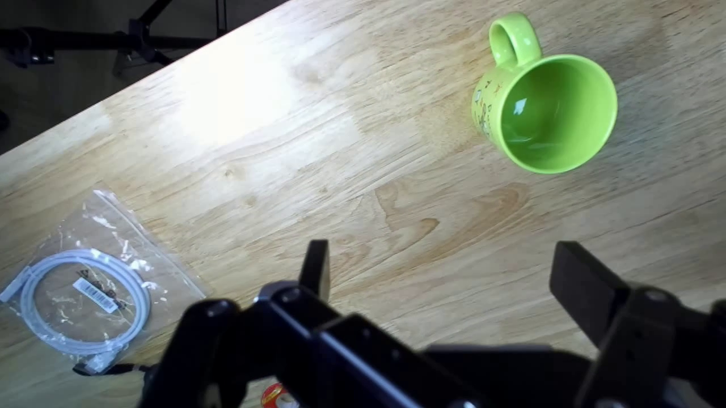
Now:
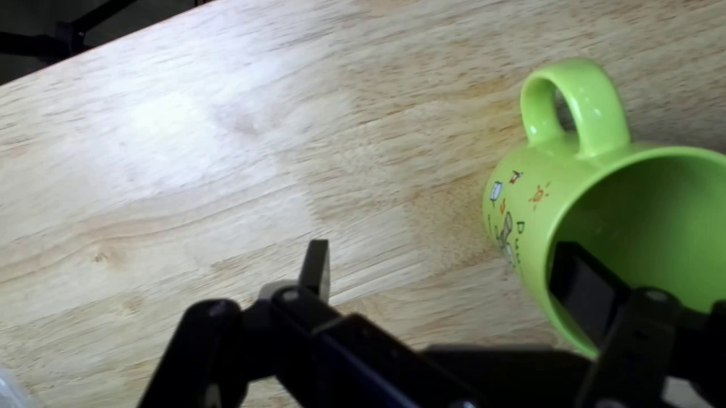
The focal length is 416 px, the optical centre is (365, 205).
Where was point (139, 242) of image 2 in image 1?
[252, 160]
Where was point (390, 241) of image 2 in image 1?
[408, 141]
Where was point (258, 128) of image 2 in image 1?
[321, 78]
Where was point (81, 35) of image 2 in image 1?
[147, 28]
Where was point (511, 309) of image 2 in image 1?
[488, 177]
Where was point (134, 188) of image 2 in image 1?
[246, 125]
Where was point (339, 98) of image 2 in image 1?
[369, 53]
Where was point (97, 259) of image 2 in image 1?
[226, 174]
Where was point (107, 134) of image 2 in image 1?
[228, 92]
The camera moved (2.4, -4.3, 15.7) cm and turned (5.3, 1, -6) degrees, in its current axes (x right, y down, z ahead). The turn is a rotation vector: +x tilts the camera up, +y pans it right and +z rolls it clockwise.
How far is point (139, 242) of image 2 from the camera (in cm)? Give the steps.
Same point in image 1: (252, 160)
Lens distortion: small
Without the rotation = (252, 160) rotated by (-5.3, -1, 6) degrees = (248, 187)
Shift in x = 248 - 139 = 109 px
Pixels from centre = 248 - 365 = -117 px
Depth = (focal length * move right - pixels from centre * move ahead) / shift = (416 * 2.4 - (-117) * 15.7) / 109 = (998.4 - (-1836.9)) / 109 = 2835.3 / 109 = 26.0 cm
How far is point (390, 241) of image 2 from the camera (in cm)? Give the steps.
Same point in image 1: (408, 141)
Lens distortion: small
Without the rotation = (408, 141) rotated by (-5.3, -1, 6) degrees = (405, 184)
Shift in y = 184 - 241 = -57 px
Pixels from centre = 184 - 205 = -21 px
Depth = (focal length * move down - pixels from centre * move ahead) / shift = (416 * (-4.3) - (-21) * 15.7) / (-57) = (-1788.8 - (-329.7)) / (-57) = -1459.1 / (-57) = 25.6 cm
